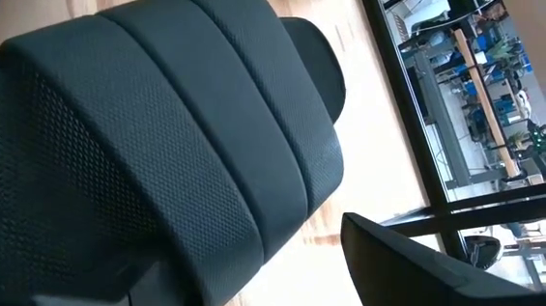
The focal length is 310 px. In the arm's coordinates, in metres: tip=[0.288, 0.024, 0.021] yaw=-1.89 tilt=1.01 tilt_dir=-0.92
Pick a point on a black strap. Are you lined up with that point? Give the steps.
Black strap: at (188, 124)
Spot straight below the gripper: (273, 224)
Error right in the image ≈ -0.045 m
Error up in the image ≈ 0.015 m
Image right, in the arm's axes = (cos(yaw), sin(yaw)) = (cos(-1.89), sin(-1.89)) = (-0.314, -0.949)
Image up, in the arm's axes = (-sin(yaw), cos(yaw)) = (0.949, -0.314)
Move = error right × image right + error up × image up = -0.045 × (-0.314, -0.949) + 0.015 × (0.949, -0.314) = (0.028, 0.038) m
Goal = tip + move = (0.288, 0.024) + (0.028, 0.038) = (0.316, 0.062) m
Distance to move = √(0.028² + 0.038²) = 0.047 m
Lined up (within 0.02 m)? 0.047 ≥ 0.02, so no
